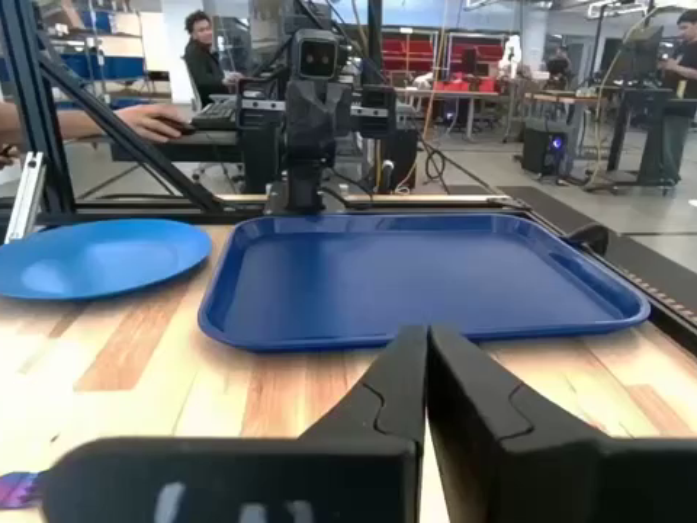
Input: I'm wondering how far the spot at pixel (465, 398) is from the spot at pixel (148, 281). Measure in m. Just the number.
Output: 0.485
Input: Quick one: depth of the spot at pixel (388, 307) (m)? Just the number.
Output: 0.478
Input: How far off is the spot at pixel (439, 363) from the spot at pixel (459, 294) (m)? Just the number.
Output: 0.430
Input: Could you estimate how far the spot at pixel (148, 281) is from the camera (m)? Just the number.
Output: 0.503
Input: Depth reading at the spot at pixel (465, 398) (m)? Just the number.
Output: 0.072
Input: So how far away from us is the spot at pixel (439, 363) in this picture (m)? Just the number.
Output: 0.085
